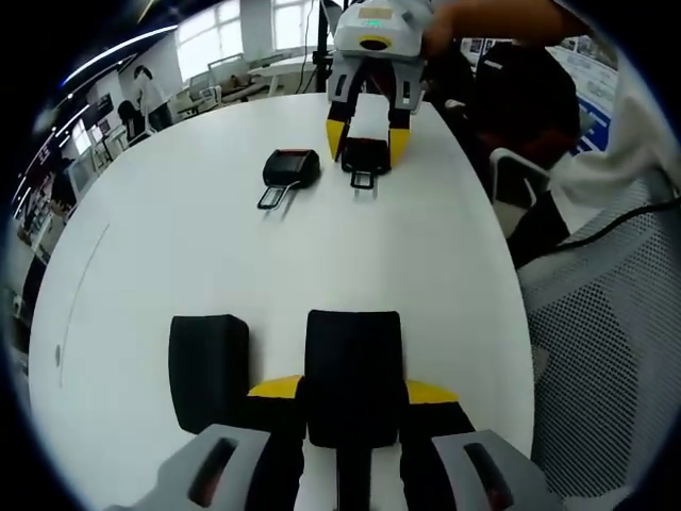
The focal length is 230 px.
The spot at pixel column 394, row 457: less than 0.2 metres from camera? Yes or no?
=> yes
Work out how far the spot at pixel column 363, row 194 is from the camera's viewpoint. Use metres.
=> 0.212 metres
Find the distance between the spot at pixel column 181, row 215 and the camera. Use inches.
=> 7.8 inches
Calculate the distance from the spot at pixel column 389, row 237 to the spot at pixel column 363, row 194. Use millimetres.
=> 58 millimetres
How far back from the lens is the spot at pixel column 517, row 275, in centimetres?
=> 17.2 centimetres
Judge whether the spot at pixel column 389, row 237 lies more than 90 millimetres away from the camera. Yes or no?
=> yes
